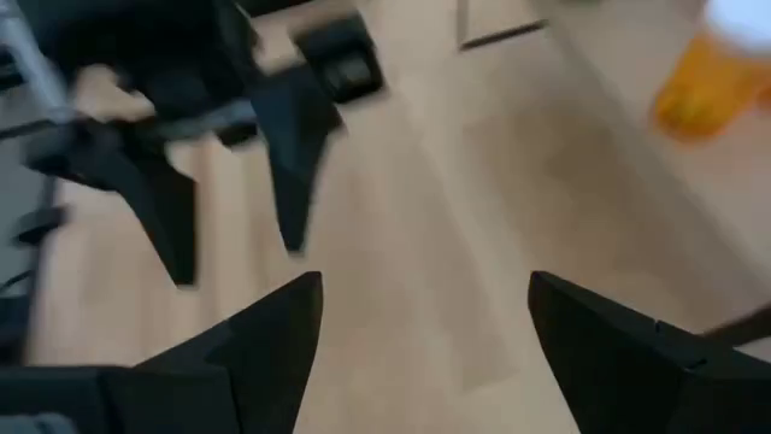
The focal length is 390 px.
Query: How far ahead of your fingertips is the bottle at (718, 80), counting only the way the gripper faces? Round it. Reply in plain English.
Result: Roughly 10 centimetres.
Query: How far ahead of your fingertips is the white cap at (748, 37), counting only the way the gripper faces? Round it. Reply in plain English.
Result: Roughly 8 centimetres.
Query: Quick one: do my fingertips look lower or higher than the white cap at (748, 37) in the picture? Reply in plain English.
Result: The fingertips are lower in the picture.
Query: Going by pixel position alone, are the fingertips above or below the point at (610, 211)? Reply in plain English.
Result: In the camera image, the fingertips are below the point at (610, 211).
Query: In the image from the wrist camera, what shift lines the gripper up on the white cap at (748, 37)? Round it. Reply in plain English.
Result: 14 centimetres to the right and 7 centimetres up to line up with the white cap at (748, 37).
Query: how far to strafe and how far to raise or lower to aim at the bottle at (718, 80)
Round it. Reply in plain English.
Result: The offset is 15 centimetres to the right and 5 centimetres up.
